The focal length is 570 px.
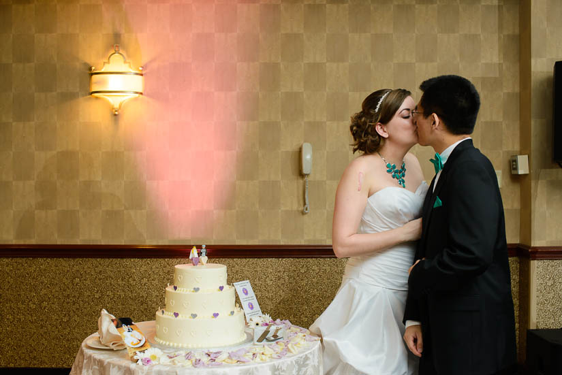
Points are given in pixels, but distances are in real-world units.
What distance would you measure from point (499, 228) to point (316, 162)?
2325 millimetres

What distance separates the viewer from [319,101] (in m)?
4.43

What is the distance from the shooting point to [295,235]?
444 centimetres

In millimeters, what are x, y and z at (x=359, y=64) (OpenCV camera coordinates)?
(613, -960, 4426)

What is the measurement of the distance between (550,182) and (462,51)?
1207 millimetres

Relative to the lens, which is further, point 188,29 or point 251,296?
point 188,29

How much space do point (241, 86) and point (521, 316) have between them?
111 inches

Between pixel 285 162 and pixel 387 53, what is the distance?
1171mm

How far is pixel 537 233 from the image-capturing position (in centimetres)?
427

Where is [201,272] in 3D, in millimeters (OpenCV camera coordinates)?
(-353, 377, 2502)

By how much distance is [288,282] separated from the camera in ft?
14.5

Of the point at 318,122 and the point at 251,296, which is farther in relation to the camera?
the point at 318,122

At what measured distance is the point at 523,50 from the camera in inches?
172

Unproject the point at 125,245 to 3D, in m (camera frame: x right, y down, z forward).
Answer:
(-1.22, 0.45, 4.43)

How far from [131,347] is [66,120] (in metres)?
2.69

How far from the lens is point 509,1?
14.5 feet

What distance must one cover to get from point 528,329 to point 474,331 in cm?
235

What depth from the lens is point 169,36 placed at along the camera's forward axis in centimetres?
444

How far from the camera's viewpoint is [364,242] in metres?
2.65

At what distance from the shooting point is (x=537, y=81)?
426 centimetres

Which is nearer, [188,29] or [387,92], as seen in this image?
[387,92]
